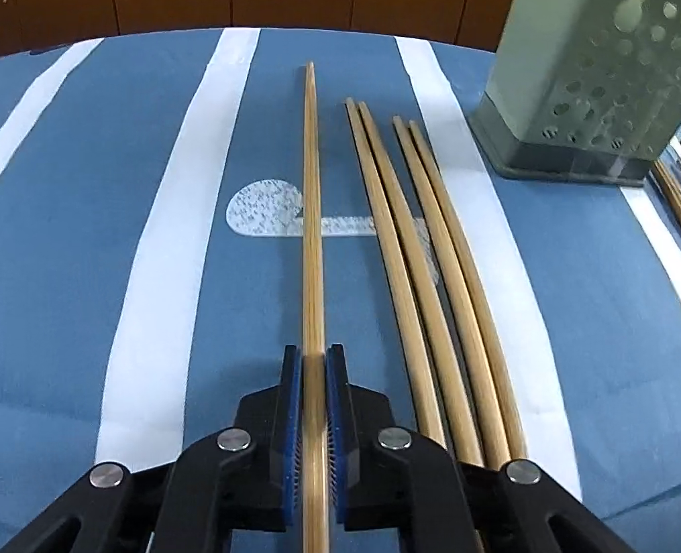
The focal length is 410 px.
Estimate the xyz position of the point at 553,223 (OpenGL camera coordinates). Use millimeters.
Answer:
(107, 25, -187)

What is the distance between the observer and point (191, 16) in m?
1.043

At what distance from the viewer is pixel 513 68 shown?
17.6 cm

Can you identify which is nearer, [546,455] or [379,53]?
[546,455]

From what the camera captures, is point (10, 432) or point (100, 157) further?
point (100, 157)

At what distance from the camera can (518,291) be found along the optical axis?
0.160 m

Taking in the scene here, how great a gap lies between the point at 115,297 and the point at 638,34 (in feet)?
0.812

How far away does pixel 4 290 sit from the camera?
0.419 ft

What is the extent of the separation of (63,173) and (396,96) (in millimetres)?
193

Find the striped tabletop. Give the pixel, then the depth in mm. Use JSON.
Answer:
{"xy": [47, 289], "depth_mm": 132}

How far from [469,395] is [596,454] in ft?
0.192

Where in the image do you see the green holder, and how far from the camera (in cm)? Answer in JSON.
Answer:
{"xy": [611, 88], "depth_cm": 15.6}

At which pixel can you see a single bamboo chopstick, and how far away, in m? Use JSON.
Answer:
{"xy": [312, 236], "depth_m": 0.158}

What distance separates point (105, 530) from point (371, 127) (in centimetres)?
20.2

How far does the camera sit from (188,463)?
2.57 inches

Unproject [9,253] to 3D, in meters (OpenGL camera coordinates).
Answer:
(-0.144, 0.008, -0.138)

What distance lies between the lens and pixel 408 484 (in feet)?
0.216

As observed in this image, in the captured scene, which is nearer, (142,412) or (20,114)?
(142,412)

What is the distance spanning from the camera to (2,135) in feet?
0.589

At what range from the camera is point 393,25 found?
1.172 m
